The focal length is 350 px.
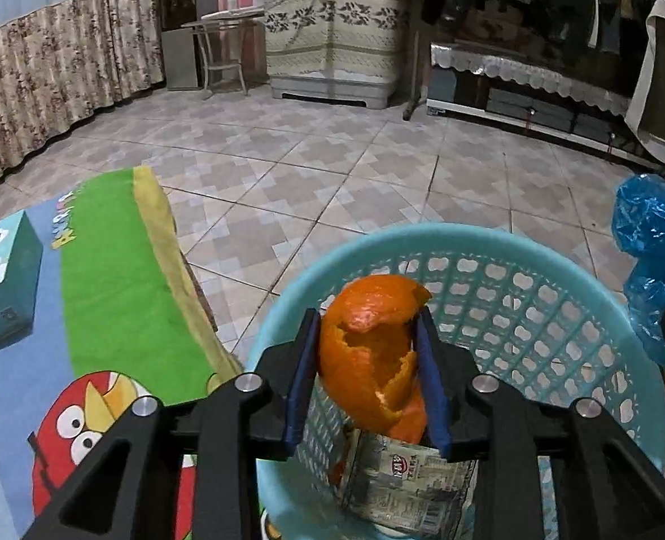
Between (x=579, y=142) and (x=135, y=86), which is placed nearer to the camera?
(x=579, y=142)

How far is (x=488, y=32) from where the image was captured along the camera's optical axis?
1.560m

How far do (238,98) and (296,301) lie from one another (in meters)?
2.195

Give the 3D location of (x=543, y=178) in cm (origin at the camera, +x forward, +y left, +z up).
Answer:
(126.9, -90.6, 38.2)

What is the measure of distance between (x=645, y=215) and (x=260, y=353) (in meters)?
0.191

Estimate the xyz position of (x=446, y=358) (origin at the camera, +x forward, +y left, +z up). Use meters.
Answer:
(0.088, -0.030, -0.024)

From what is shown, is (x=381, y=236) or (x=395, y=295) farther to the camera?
(x=381, y=236)

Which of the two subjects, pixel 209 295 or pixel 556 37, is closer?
pixel 209 295

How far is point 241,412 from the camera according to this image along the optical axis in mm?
70

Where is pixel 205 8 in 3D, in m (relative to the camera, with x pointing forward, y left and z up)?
(1.900, 0.995, 1.864)

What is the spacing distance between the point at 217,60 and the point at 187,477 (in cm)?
266.6

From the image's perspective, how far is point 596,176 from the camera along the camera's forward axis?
1312 mm

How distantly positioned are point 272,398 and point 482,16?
2227 mm

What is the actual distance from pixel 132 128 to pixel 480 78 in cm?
203.7

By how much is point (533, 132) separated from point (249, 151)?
58.56 inches

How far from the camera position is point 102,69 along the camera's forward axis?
1818mm

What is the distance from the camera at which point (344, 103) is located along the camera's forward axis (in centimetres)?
185.4

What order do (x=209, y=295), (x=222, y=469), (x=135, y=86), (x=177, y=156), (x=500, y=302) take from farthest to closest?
(x=135, y=86) → (x=177, y=156) → (x=209, y=295) → (x=500, y=302) → (x=222, y=469)

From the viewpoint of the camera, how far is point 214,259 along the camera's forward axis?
0.951m

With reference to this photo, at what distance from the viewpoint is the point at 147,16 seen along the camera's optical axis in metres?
1.885

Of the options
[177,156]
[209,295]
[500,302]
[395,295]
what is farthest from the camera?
[177,156]

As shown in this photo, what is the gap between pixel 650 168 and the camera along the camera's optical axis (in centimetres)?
134.6

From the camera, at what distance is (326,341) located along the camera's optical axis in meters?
0.108
